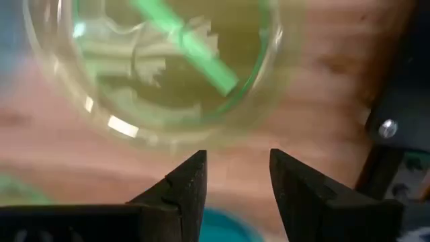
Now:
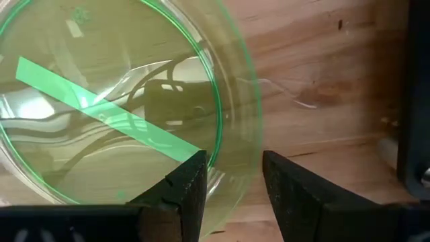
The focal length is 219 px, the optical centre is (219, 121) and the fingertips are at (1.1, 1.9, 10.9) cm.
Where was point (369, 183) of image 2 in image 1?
[342, 137]
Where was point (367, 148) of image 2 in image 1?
[348, 111]
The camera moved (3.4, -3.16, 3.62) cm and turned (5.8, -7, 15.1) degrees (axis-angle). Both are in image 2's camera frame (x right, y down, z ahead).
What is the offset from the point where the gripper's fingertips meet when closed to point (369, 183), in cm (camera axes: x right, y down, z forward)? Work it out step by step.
In image 1: (342, 137)
Lens distortion: small
Without the rotation = (342, 137) rotated by (-5.8, 7, -15.1) degrees = (383, 122)
Shift in y = 122 − 183 = -61 px
Pixels from centre = 122 − 121 = 1 px
Depth = (focal length × move down − pixels from centre × move ahead) ÷ shift = (219 × (-3.16) − 1 × 3.62) ÷ (-61) = (-692.04 − 3.62) ÷ (-61) = -695.66 ÷ (-61) = 11.4 cm
Right of the camera = (x − centre x) × depth ÷ focal length = (369 − 219) × 11.4 ÷ 219 = 7.8 cm
Down from the camera = (y − centre y) × depth ÷ focal length = (183 − 121) × 11.4 ÷ 219 = 3.2 cm
Offset = (right, down, depth) − fingertips = (7.8, 3.2, 11.4) − (1.1, 1.9, 10.9) = (6.7, 1.3, 0.5) cm
Would closing now pinch that exact spot? no
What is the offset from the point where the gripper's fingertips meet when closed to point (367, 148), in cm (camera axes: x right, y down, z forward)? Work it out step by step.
In image 1: (348, 111)
Lens distortion: small
Without the rotation = (348, 111) rotated by (-5.8, 7, -15.1) degrees = (381, 94)
Shift in y = 94 − 148 = -54 px
Pixels from centre = 94 − 121 = -27 px
Depth = (focal length × move down − pixels from centre × move ahead) ÷ shift = (219 × (-3.16) − (-27) × 3.62) ÷ (-54) = (-692.04 − (-97.74)) ÷ (-54) = -594.3 ÷ (-54) = 11.0 cm
Right of the camera = (x − centre x) × depth ÷ focal length = (367 − 219) × 11.0 ÷ 219 = 7.4 cm
Down from the camera = (y − centre y) × depth ÷ focal length = (148 − 121) × 11.0 ÷ 219 = 1.4 cm
Offset = (right, down, depth) − fingertips = (7.4, 1.4, 11.0) − (1.1, 1.9, 10.9) = (6.3, -0.5, 0.1) cm
Would closing now pinch that exact spot? no
